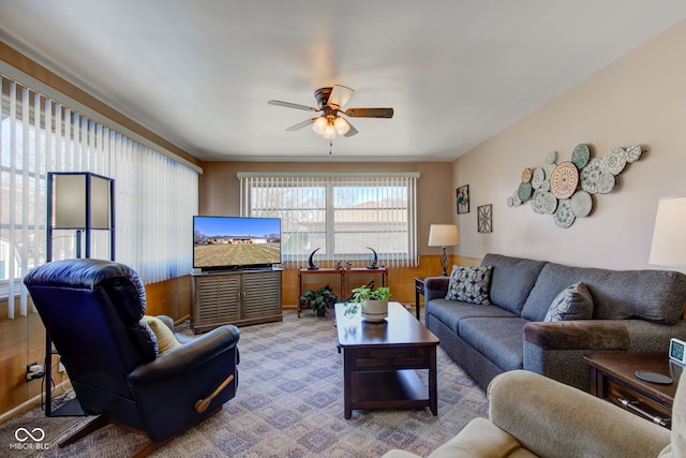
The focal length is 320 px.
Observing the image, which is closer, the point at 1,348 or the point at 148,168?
the point at 1,348

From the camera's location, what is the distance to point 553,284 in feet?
8.61

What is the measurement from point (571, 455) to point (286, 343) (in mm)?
2953

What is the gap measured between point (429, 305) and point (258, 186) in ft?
10.4

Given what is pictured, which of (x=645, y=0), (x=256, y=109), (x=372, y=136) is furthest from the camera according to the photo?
(x=372, y=136)

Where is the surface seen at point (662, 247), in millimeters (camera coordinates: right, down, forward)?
(1330, 76, 1325)

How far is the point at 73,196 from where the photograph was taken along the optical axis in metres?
2.06

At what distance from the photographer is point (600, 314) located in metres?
2.14

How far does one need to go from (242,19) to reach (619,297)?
115 inches

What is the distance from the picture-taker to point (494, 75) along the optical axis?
2523mm

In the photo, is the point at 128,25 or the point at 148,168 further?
the point at 148,168

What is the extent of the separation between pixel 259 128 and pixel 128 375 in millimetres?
2811

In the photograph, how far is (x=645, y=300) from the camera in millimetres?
1938

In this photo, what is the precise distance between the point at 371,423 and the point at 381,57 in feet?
8.10

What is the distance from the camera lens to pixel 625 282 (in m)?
2.10

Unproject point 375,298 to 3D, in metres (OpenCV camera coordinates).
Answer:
(0.28, 0.59, 2.70)

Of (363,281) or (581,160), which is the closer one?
(581,160)

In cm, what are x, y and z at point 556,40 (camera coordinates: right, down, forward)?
(138, -121, 205)

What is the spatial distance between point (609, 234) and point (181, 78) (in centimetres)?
354

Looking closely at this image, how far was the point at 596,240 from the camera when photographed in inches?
99.9

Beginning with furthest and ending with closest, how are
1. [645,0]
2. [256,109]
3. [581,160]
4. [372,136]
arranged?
[372,136]
[256,109]
[581,160]
[645,0]

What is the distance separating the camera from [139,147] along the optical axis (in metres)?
3.43

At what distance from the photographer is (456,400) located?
7.52 ft
